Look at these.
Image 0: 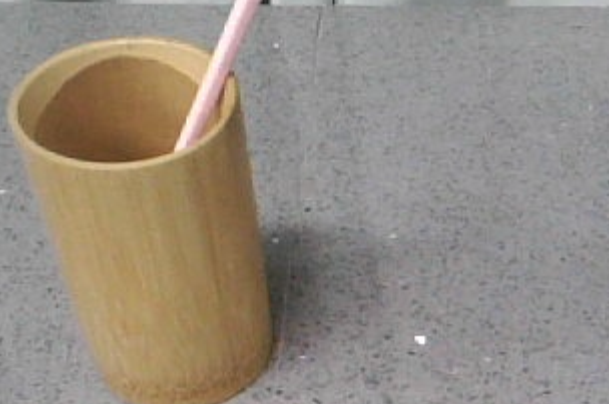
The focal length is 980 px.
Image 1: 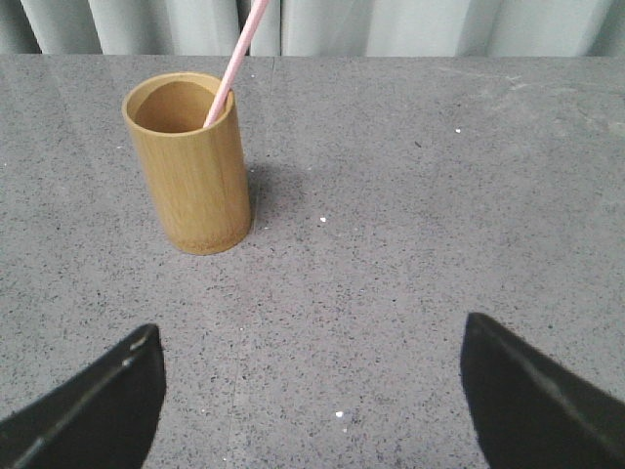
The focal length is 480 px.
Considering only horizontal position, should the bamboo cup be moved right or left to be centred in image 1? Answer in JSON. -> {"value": "right"}
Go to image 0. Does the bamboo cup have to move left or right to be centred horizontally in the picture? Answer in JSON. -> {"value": "right"}
